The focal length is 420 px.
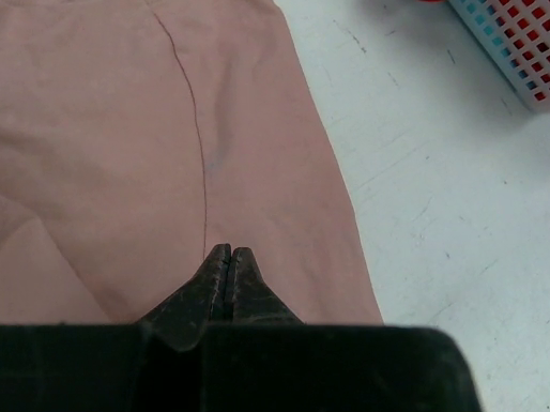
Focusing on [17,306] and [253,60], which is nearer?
[17,306]

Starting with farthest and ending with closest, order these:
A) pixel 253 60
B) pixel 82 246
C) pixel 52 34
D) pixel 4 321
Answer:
pixel 253 60, pixel 52 34, pixel 82 246, pixel 4 321

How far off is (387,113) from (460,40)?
0.347 feet

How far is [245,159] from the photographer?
9.85 inches

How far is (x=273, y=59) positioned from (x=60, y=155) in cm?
14.5

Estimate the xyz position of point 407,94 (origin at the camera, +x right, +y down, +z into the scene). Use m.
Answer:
(0.095, -0.080, 0.308)

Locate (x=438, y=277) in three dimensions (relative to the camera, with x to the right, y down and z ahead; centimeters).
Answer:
(10.6, 4.7, 27.9)

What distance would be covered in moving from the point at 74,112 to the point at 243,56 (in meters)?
0.109

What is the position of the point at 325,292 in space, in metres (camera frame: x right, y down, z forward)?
(0.029, 0.050, 0.246)

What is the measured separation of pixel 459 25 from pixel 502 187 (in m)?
0.136

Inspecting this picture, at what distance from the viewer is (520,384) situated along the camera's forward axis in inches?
11.11

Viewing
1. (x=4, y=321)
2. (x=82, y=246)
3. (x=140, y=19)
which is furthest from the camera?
(x=140, y=19)

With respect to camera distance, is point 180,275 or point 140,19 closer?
point 180,275

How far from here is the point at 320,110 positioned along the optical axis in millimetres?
279

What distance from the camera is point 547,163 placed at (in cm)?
34.1

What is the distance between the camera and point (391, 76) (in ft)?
1.007

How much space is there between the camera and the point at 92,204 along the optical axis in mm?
213

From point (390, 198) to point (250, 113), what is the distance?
106 mm

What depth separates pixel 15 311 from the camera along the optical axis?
0.175m

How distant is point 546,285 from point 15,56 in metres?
0.373

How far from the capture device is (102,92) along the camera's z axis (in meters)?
0.229

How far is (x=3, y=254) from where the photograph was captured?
0.179m

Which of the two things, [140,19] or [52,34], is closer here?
[52,34]
